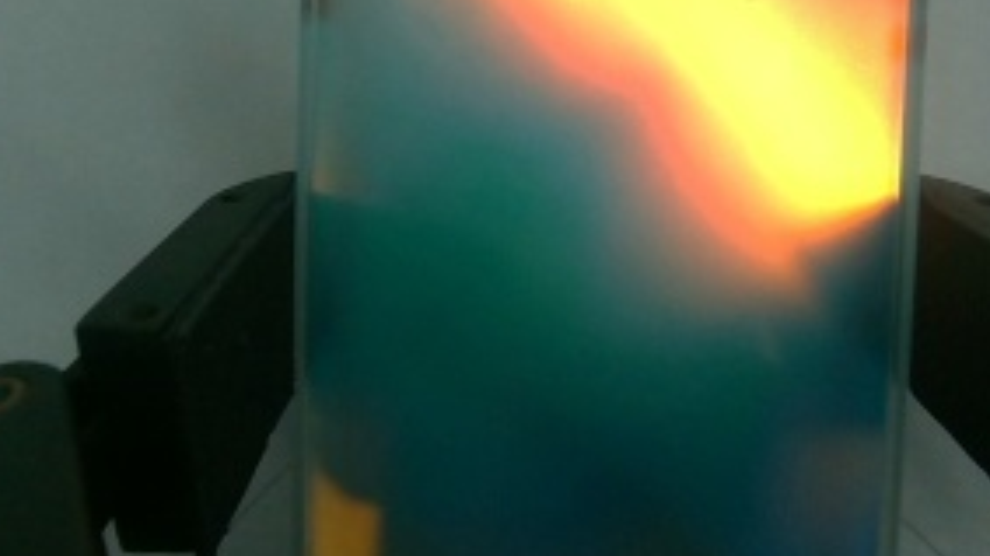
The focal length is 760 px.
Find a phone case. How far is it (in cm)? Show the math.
Position in the image: (606, 201)
Edge pixels: (302, 181), (911, 181)
Span in the image = 911 - 302 = 609 px
Actual span ≈ 6.6 cm
Distance from the camera = focal length × actual span / span in the image = 760 × 6.6 / 609 = 8.2 cm
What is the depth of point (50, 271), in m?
0.104
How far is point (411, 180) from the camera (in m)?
0.083
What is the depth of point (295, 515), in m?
0.086
